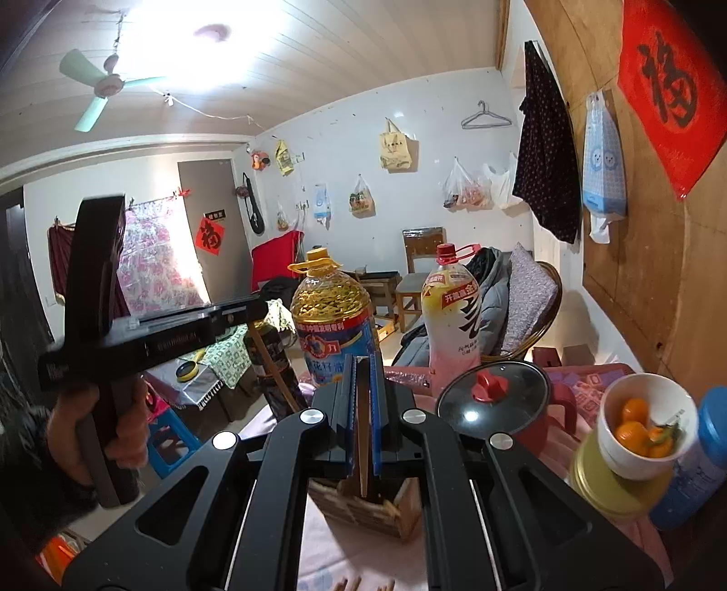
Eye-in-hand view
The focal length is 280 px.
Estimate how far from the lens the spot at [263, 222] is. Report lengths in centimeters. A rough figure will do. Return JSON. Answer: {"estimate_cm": 303}
